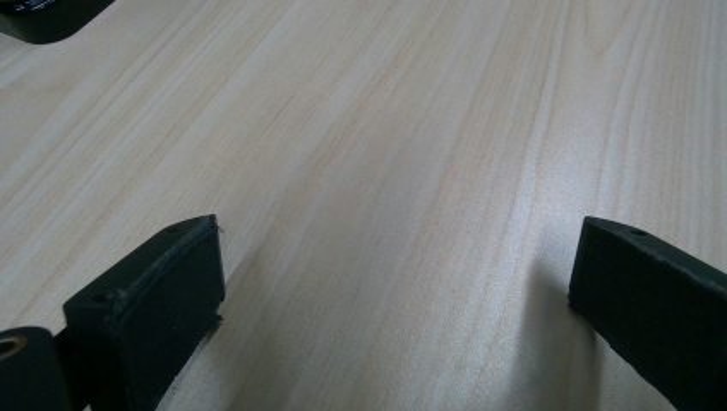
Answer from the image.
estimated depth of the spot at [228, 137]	13 cm.
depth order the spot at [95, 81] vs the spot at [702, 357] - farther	The spot at [95, 81].
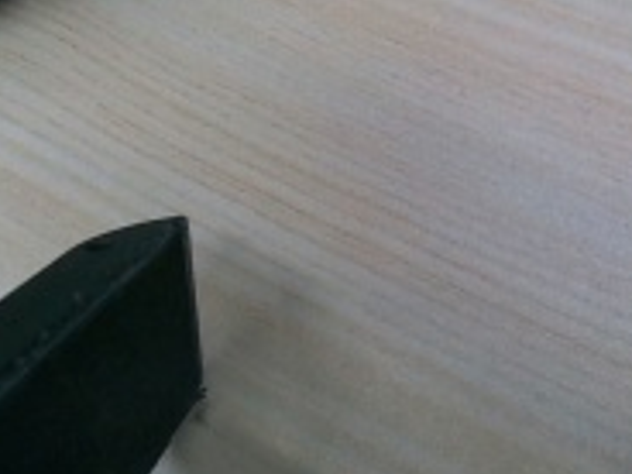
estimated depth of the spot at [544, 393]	10 cm.
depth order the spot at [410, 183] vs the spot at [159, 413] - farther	The spot at [410, 183].
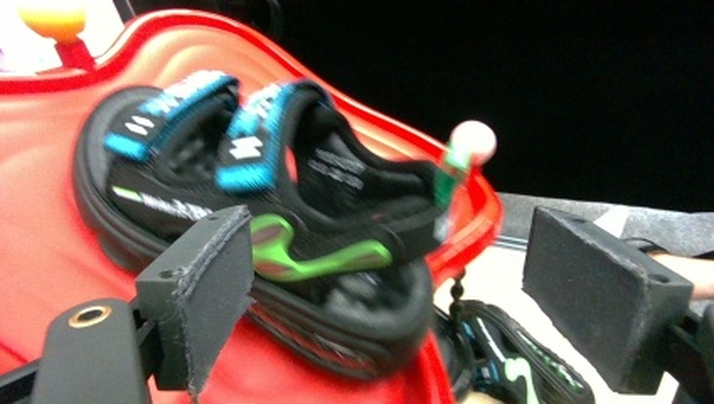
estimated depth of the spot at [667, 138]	125 cm.
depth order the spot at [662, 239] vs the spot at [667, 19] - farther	The spot at [662, 239].
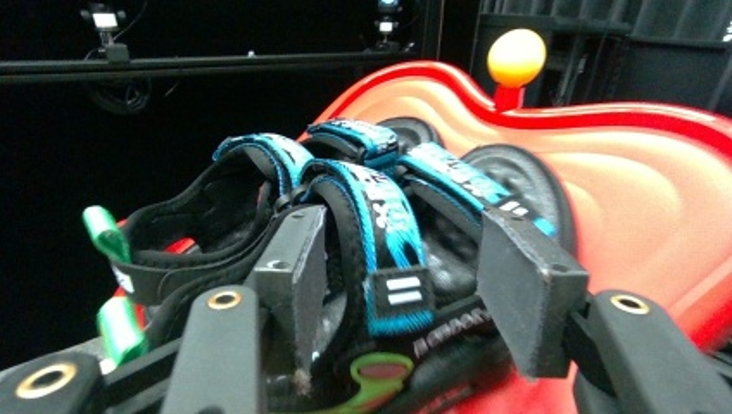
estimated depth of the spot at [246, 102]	119 cm.
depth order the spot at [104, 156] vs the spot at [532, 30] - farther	The spot at [532, 30].
